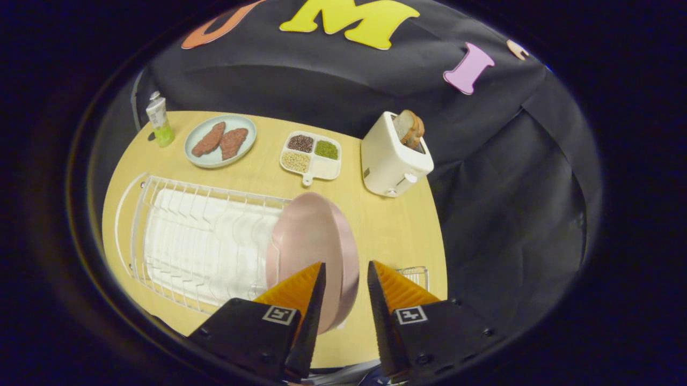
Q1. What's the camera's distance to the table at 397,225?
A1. Roughly 46.8 cm.

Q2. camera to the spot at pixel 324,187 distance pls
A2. Roughly 44.2 cm.

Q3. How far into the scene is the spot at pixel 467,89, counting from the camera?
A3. Roughly 39.5 cm.

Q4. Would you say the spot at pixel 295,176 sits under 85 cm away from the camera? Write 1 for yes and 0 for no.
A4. 1

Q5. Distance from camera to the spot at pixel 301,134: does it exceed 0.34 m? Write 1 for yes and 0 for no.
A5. 1

